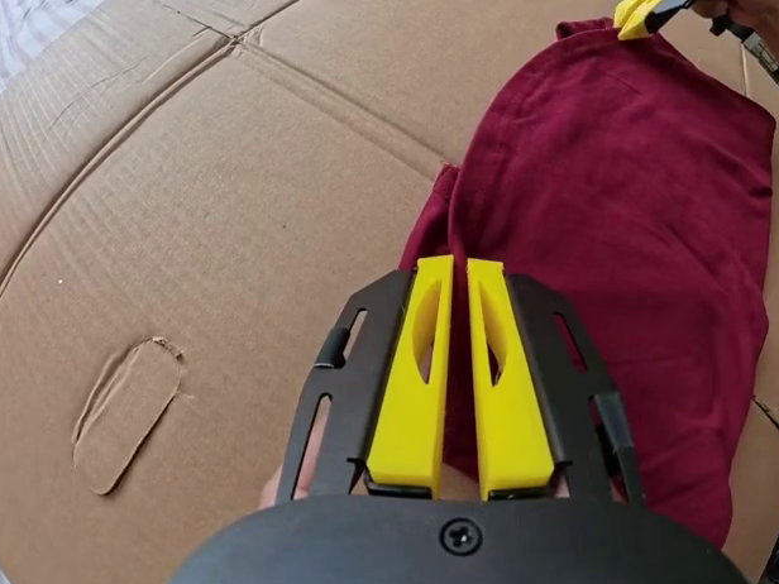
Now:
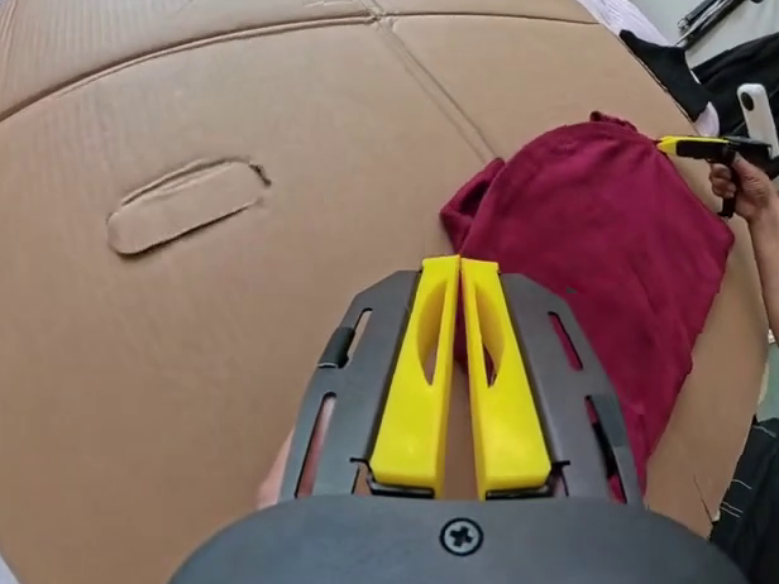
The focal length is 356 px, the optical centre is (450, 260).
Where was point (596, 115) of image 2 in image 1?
[563, 29]
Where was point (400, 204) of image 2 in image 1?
[336, 303]
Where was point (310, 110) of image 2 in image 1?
[189, 226]
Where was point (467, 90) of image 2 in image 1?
[379, 78]
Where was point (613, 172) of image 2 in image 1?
[609, 98]
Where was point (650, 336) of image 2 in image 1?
[713, 312]
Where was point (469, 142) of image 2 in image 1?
[400, 155]
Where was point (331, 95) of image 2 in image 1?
[207, 188]
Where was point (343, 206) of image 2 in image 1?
[269, 343]
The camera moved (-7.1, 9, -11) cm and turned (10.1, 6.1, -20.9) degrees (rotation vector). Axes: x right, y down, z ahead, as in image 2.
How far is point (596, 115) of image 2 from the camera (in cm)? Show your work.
In image 1: (563, 29)
Lens distortion: too large to triangulate
Estimated depth ~ 57.2 cm
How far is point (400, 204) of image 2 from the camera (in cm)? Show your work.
In image 1: (336, 303)
Lens distortion: small
With the camera's turn undone = (336, 303) rotated by (-10.1, -6.1, 20.9) degrees = (269, 316)
Shift in x = 269 - 400 = -131 px
Pixels from centre = 269 - 450 = -181 px
Depth = (focal length * move right - pixels from centre * move ahead) / shift = (356 * (-7.1) - (-181) * (-11)) / (-131) = (-2527.6 - 1991) / (-131) = -4518.6 / (-131) = 34.5 cm
